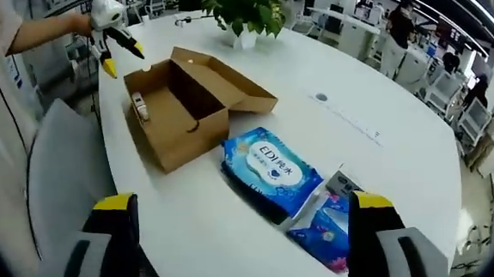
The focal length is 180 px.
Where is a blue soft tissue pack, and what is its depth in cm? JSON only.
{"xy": [275, 180], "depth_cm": 27.4}
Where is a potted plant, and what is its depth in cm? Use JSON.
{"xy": [251, 12], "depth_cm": 63.8}
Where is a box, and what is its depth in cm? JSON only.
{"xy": [189, 90], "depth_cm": 43.9}
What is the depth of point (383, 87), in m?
0.635
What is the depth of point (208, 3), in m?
0.659
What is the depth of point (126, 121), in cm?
41.4
